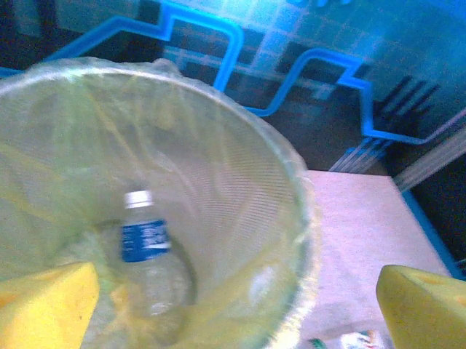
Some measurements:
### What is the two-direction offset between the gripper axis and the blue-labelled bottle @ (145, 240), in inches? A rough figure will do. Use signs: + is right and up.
(-5, -7)

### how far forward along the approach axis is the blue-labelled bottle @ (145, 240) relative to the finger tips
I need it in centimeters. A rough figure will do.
24

